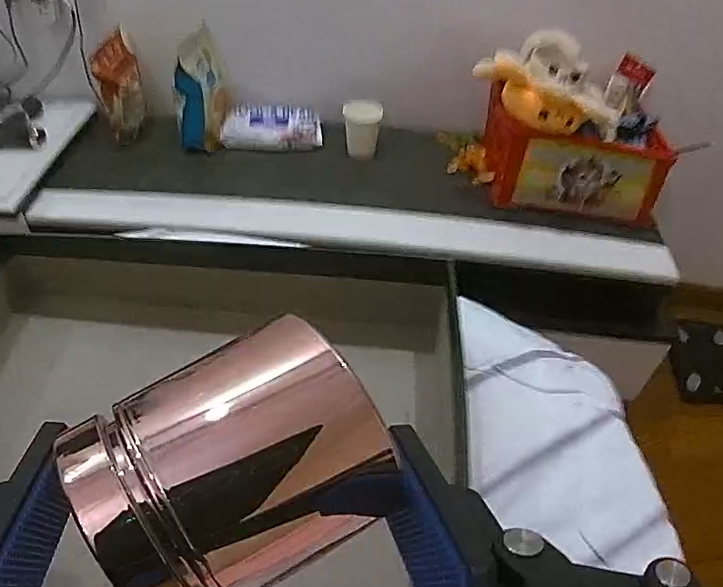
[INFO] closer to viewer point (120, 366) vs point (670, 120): point (120, 366)
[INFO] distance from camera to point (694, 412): 1.18 metres
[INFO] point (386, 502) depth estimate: 0.10 metres
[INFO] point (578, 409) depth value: 0.31 metres
